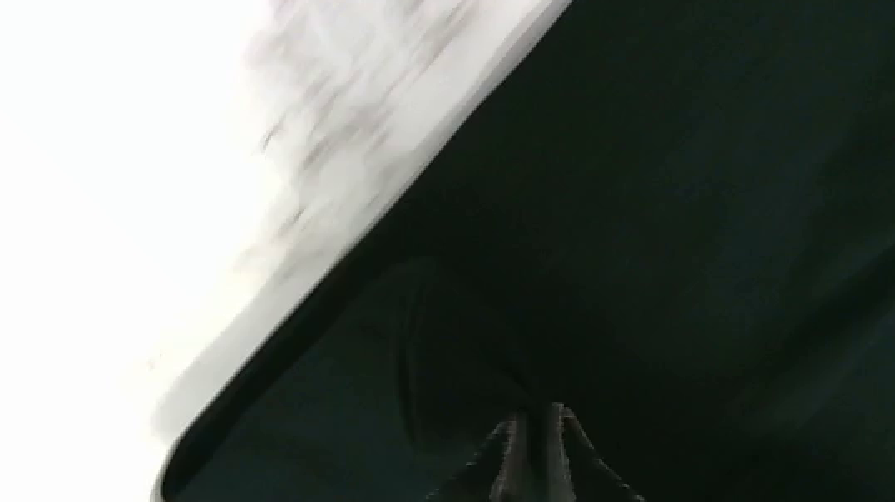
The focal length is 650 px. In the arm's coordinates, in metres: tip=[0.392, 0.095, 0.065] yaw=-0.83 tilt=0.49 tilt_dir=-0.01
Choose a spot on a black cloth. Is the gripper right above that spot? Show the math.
Black cloth: at (756, 203)
Spot straight below the gripper: (475, 319)
Gap right in the image ≈ 0.091 m
Gap up in the image ≈ 0.025 m
Image right, in the arm's axes = (cos(yaw), sin(yaw)) = (cos(-0.83), sin(-0.83)) = (0.675, -0.738)
Image up, in the arm's axes = (-sin(yaw), cos(yaw)) = (0.738, 0.675)
Move = gap right × image right + gap up × image up = 0.091 × (0.675, -0.738) + 0.025 × (0.738, 0.675) = (0.080, -0.050) m
Goal = tip + move = (0.392, 0.095) + (0.080, -0.050) = (0.472, 0.045) m
Length of the move = √(0.080² + (-0.050)²) = 0.094 m
Lined up (within 0.02 m)? 0.094 ≥ 0.02, so no
